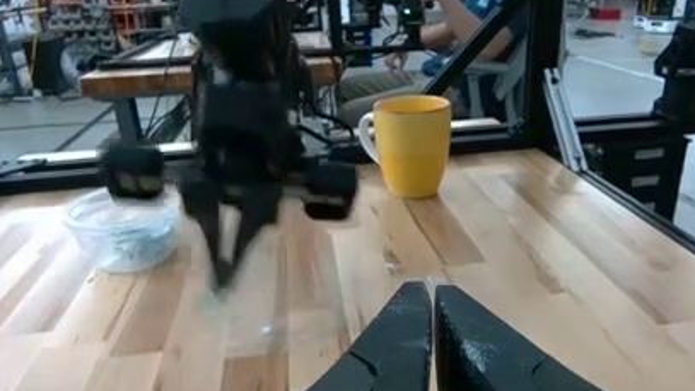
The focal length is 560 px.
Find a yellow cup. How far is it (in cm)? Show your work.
Location: (407, 147)
Edge pixels: (404, 96), (404, 197)
Span in the image = 197 - 96 = 101 px
True span ≈ 11.5 cm
Depth = focal length * true span / span in the image = 560 * 11.5 / 101 = 63.8 cm
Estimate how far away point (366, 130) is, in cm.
68.3
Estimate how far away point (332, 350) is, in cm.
38.5
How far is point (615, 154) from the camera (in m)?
0.76
